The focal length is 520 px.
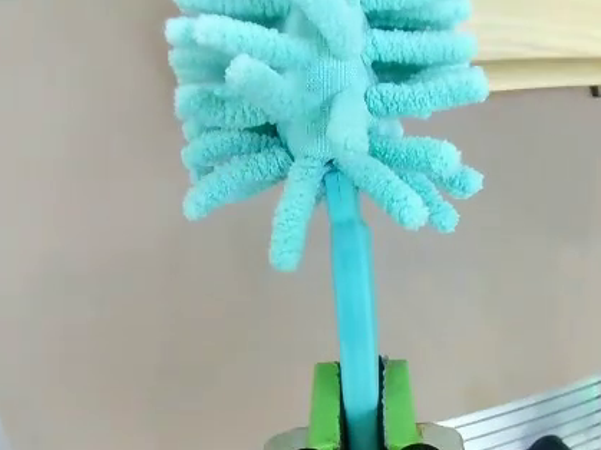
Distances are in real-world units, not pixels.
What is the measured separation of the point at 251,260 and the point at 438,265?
0.697ft

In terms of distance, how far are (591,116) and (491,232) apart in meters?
0.210

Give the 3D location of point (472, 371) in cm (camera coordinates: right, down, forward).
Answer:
(21.2, 18.1, 59.7)

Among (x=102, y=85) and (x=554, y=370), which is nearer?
(x=102, y=85)

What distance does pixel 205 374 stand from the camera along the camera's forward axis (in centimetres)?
56.9

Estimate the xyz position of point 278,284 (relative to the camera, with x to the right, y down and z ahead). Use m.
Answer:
(-0.024, 0.065, 0.565)

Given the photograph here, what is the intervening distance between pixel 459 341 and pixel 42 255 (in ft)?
1.644

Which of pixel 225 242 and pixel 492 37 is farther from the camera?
pixel 225 242

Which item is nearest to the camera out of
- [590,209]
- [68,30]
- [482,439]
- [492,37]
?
[492,37]

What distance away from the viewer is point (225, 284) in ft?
1.840

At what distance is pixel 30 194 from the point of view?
532mm

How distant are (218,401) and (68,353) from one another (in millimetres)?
188

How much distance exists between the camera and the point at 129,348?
55.9 centimetres

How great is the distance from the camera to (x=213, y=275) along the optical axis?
559 millimetres

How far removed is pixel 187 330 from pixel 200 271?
0.069m

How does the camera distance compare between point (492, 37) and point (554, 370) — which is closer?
point (492, 37)

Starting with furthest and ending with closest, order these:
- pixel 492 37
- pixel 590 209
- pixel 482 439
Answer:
pixel 482 439, pixel 590 209, pixel 492 37

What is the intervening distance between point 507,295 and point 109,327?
47.2 centimetres

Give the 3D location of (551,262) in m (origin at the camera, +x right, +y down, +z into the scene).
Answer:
(0.313, 0.045, 0.593)

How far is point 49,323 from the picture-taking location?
1.795ft

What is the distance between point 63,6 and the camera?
0.510 m

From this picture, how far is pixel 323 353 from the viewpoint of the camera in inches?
22.75

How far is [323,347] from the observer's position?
0.577 m
